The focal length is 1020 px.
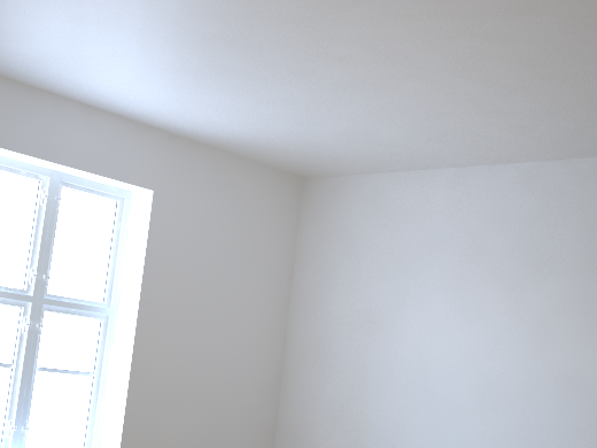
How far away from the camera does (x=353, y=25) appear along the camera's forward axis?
13.9 feet

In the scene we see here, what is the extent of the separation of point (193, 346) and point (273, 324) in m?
0.77

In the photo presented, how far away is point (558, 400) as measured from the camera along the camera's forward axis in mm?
5780

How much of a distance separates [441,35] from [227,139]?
2471 millimetres

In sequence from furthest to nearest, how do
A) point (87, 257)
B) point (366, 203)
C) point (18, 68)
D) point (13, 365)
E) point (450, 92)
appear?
1. point (366, 203)
2. point (87, 257)
3. point (13, 365)
4. point (18, 68)
5. point (450, 92)

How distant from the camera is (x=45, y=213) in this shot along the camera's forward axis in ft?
19.7

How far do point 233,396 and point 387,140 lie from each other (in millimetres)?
2068

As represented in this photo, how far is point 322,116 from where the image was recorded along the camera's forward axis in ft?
18.6

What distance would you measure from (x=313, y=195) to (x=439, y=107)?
2.18m

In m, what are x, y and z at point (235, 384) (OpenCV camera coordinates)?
(-0.42, 1.08, 6.86)

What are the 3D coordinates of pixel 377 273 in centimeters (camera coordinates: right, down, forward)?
(52, 33, 681)

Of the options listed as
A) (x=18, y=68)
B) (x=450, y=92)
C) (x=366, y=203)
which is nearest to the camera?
(x=450, y=92)

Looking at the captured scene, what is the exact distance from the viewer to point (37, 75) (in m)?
5.46

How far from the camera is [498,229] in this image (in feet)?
20.5

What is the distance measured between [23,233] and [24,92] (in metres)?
0.84

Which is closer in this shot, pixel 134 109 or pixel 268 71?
pixel 268 71

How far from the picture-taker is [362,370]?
6737 mm

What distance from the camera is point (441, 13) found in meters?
4.00

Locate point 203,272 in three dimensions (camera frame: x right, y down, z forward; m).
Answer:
(-0.62, 0.32, 6.66)

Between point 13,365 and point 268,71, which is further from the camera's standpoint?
point 13,365

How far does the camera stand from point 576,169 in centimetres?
599

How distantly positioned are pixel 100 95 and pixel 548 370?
118 inches

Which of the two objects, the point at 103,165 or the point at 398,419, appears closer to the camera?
the point at 103,165
